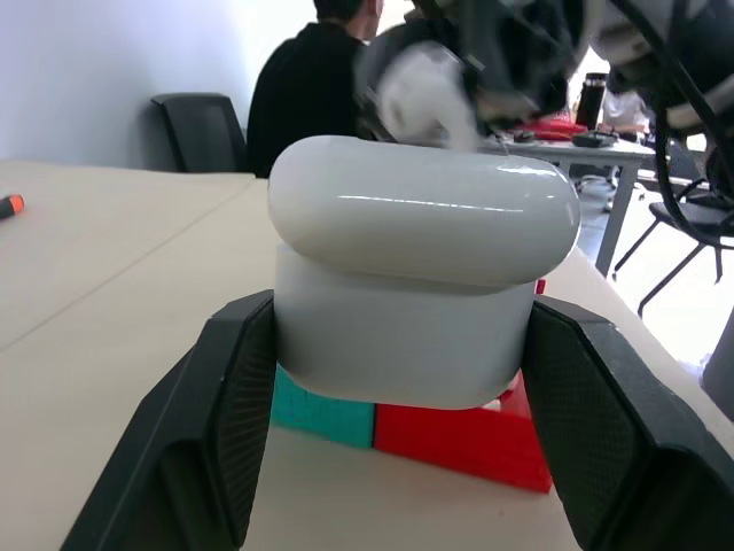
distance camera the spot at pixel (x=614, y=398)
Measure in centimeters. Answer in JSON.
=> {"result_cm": 6.1}
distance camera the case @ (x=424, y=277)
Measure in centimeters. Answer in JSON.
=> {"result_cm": 7.9}
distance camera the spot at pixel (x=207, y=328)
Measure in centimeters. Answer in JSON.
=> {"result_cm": 7.9}
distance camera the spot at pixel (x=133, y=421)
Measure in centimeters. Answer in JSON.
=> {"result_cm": 6.2}
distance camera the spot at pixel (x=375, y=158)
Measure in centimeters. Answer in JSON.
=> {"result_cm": 7.6}
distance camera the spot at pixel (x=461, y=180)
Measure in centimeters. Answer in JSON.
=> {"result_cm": 7.4}
